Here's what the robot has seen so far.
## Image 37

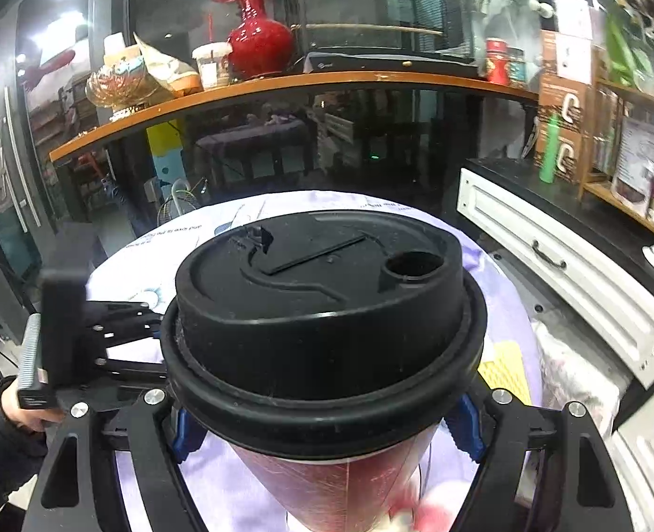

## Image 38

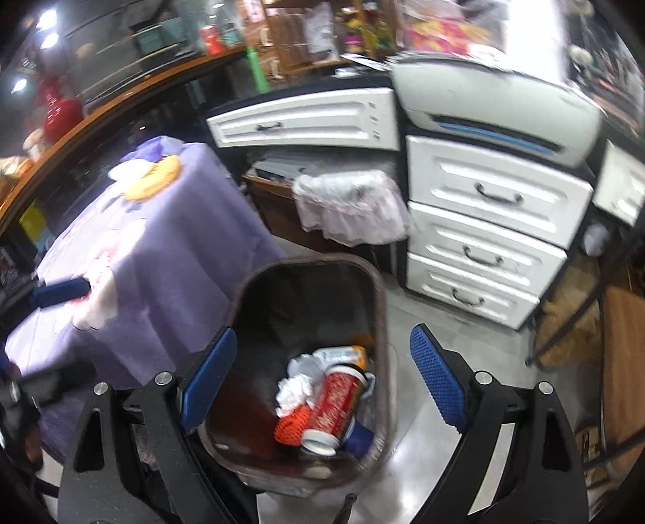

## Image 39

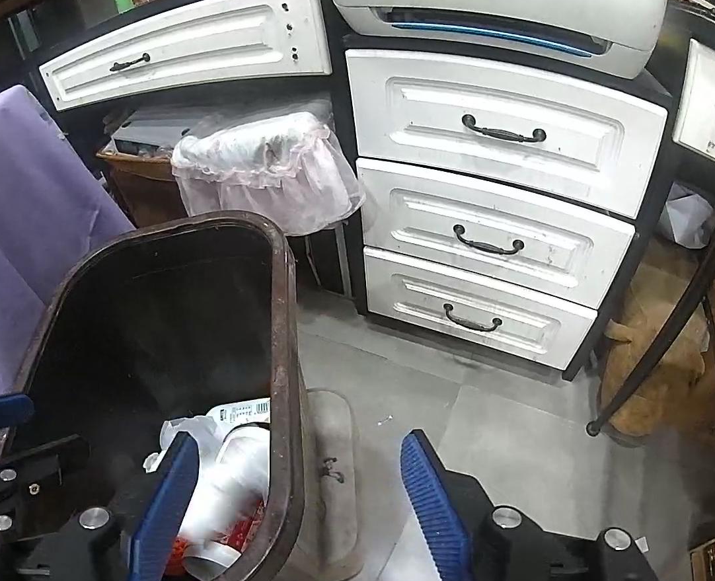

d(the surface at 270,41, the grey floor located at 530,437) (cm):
81.1
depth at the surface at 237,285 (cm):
36.3
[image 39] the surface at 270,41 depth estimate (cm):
50.4
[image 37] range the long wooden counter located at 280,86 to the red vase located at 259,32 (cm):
34.6
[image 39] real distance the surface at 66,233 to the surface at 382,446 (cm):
62.2
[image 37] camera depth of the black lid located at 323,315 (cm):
5.3
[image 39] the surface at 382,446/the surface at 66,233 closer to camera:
surface at 66,233
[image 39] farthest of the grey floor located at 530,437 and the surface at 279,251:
grey floor located at 530,437
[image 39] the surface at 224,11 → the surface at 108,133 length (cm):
66.3
